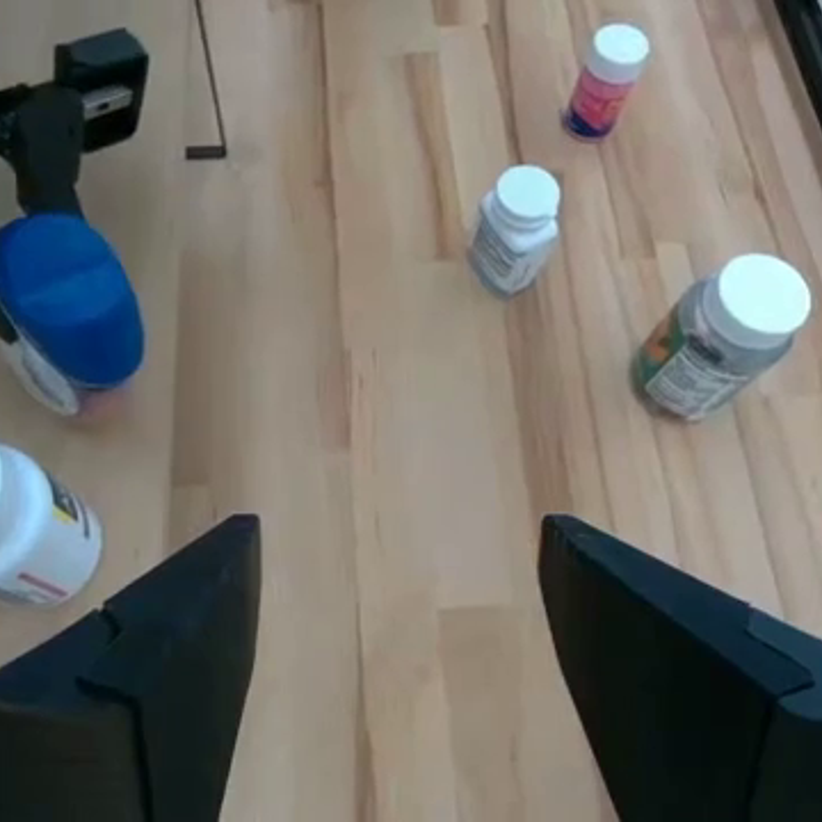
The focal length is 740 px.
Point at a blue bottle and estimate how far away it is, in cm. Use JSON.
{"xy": [53, 266], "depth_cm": 24.8}
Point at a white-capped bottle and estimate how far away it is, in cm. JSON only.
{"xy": [514, 240], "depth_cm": 47.0}
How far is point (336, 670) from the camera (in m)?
0.434
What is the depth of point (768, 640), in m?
0.068
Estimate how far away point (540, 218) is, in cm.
45.5
